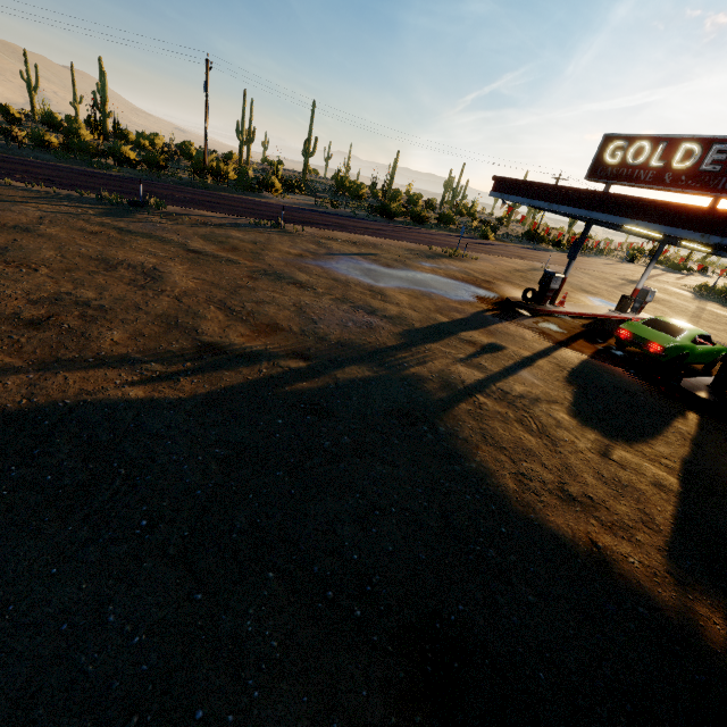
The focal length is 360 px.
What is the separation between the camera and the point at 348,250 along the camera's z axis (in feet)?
60.5

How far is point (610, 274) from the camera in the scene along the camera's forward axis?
34906mm

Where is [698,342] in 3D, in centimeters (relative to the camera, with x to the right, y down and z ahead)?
(1260, -79, 1369)

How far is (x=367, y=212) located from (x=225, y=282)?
91.6 feet

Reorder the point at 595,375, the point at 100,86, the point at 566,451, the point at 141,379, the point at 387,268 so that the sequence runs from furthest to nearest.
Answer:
the point at 100,86
the point at 387,268
the point at 595,375
the point at 566,451
the point at 141,379

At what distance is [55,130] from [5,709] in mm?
58144

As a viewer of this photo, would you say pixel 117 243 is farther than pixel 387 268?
No

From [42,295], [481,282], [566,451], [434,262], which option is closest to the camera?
[566,451]

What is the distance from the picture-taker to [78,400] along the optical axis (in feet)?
17.4

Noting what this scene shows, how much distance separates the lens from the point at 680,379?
414 inches

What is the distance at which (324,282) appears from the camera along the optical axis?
42.7 ft

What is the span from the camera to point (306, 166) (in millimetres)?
51375

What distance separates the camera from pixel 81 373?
233 inches

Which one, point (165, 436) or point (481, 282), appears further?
point (481, 282)

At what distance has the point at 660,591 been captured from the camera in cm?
442

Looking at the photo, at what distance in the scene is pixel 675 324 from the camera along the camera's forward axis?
42.2 ft

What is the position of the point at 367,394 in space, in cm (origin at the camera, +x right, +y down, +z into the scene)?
(8, 61, 708)

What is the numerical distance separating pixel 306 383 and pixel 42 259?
8226 mm

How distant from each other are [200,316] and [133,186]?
17621 mm

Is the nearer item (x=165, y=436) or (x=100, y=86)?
(x=165, y=436)

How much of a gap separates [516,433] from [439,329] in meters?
4.76

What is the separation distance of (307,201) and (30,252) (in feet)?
85.4

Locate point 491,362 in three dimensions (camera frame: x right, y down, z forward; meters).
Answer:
(3.44, -0.02, 9.77)
